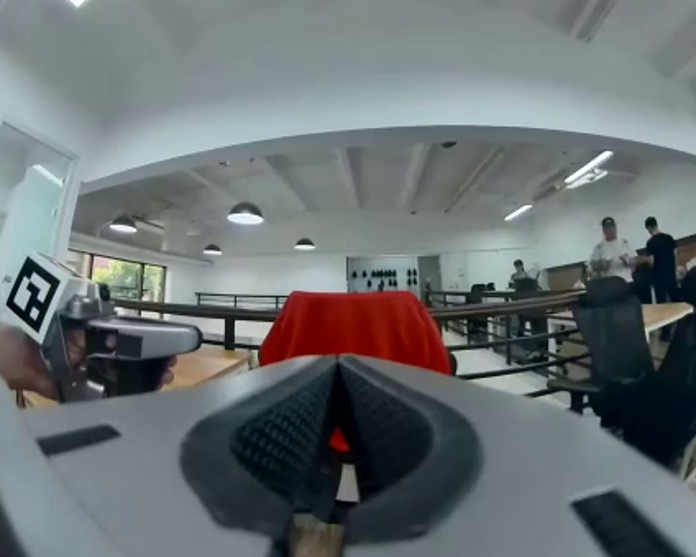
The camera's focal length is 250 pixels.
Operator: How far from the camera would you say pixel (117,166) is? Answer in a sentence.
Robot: From the viewpoint of this photo, pixel (117,166) is 171.6 centimeters away.
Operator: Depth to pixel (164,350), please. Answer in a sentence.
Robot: In camera coordinates, pixel (164,350) has a depth of 20.4 centimeters.
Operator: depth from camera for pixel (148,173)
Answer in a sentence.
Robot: The distance between the lens and pixel (148,173) is 179.1 centimeters.
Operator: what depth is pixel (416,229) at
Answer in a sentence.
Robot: The range from the camera to pixel (416,229) is 664.9 centimeters.
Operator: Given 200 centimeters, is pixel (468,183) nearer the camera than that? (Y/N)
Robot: N
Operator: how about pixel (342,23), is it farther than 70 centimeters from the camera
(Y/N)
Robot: Y
